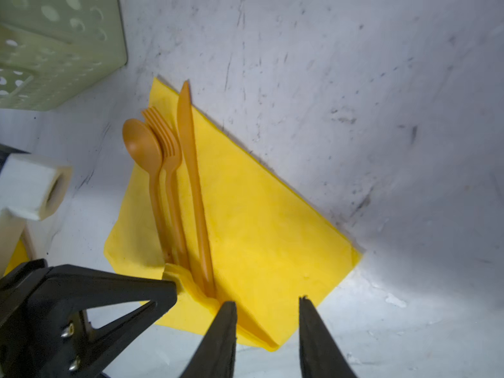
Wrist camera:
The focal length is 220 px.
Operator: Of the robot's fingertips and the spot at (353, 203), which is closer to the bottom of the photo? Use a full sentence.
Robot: The robot's fingertips are closer to the bottom edge than the spot at (353, 203).
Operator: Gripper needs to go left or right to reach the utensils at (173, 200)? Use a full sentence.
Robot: To bring the tool in line with the utensils at (173, 200), nudge it left.
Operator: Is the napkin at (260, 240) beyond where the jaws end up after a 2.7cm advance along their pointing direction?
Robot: Yes.
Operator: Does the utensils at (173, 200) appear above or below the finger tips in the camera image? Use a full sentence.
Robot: In the camera image, the utensils at (173, 200) is above the finger tips.
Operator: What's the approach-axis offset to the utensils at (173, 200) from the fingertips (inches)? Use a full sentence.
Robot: Only counting the approach direction, the utensils at (173, 200) is forward of the fingertip plane by 3.9in.
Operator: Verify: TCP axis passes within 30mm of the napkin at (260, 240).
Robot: Yes.
